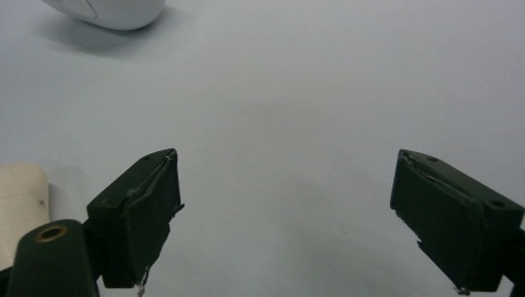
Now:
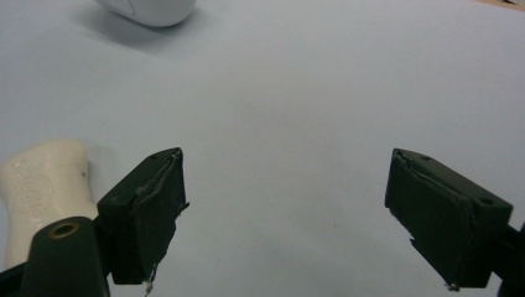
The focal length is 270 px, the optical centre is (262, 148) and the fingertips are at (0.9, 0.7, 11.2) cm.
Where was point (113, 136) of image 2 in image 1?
[80, 154]
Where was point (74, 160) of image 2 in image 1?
[29, 187]
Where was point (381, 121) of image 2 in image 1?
[384, 117]
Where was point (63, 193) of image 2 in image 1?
[12, 230]
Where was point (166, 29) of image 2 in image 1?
[135, 31]
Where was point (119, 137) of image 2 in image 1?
[88, 155]
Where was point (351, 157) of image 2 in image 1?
[352, 157]
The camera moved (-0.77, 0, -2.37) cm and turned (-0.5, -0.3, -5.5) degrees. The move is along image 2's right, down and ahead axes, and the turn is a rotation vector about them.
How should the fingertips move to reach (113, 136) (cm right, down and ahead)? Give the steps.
Match in image 1: (80, 154)
Lens distortion: small
Without the rotation = (80, 154) rotated by (0.5, 0.3, 5.5) degrees = (82, 134)
Parallax in x = 82 - 113 = -31 px
Pixels from centre = 82 - 262 = -180 px
Depth = (focal length * move right - pixels from centre * move ahead) / parallax = (270 * (-0.77) - (-180) * (-2.37)) / (-31) = (-207.9 - 426.6) / (-31) = -634.5 / (-31) = 20.5 cm
Right of the camera = (x - centre x) * depth / focal length = (113 - 262) * 20.5 / 270 = -11.3 cm
Down from the camera = (y - centre y) * depth / focal length = (136 - 148) * 20.5 / 270 = -0.9 cm
From the fingertips = (right, down, depth) - fingertips = (-11.3, -0.9, 20.5) - (0.9, 0.7, 11.2) = (-12.2, -1.6, 9.3) cm
Between the fingers? no
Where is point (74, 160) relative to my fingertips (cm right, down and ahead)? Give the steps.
Match in image 1: (29, 187)
Lens distortion: small
Without the rotation = (29, 187) rotated by (0.5, 0.3, 5.5) degrees = (29, 162)
Parallax in x = 29 - 74 = -45 px
Pixels from centre = 29 - 262 = -233 px
Depth = (focal length * move right - pixels from centre * move ahead) / parallax = (270 * (-0.77) - (-233) * (-2.37)) / (-45) = (-207.9 - 552.21) / (-45) = -760.11 / (-45) = 16.9 cm
Right of the camera = (x - centre x) * depth / focal length = (74 - 262) * 16.9 / 270 = -11.8 cm
Down from the camera = (y - centre y) * depth / focal length = (160 - 148) * 16.9 / 270 = 0.8 cm
From the fingertips = (right, down, depth) - fingertips = (-11.8, 0.8, 16.9) - (0.9, 0.7, 11.2) = (-12.7, 0.1, 5.7) cm
Between the fingers? no
